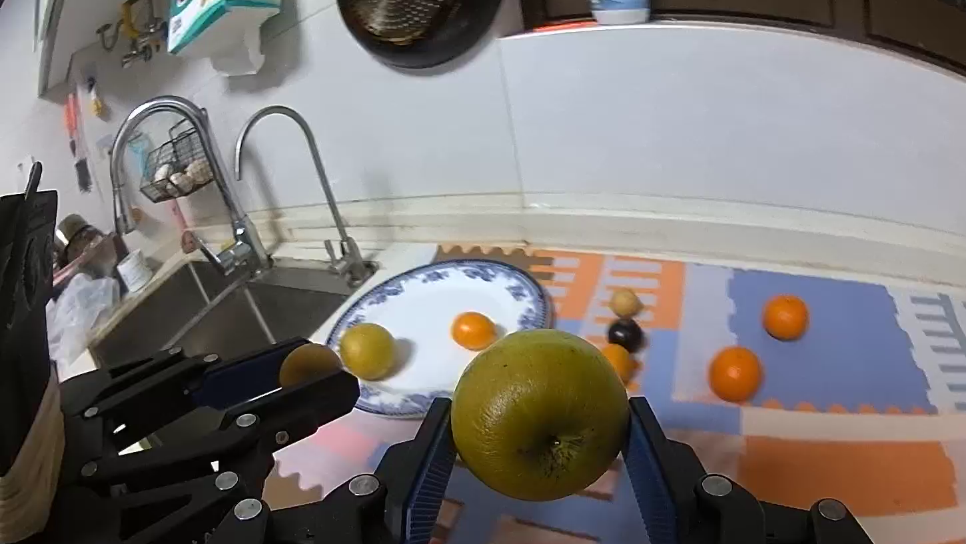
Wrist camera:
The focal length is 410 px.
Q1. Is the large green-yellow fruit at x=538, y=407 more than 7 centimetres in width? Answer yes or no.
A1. No

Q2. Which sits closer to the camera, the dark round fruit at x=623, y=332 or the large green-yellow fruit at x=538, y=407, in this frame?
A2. The large green-yellow fruit

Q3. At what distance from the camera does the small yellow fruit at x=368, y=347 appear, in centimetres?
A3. ~31.3 centimetres

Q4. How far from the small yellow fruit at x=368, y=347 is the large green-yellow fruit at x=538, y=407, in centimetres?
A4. ~26.2 centimetres

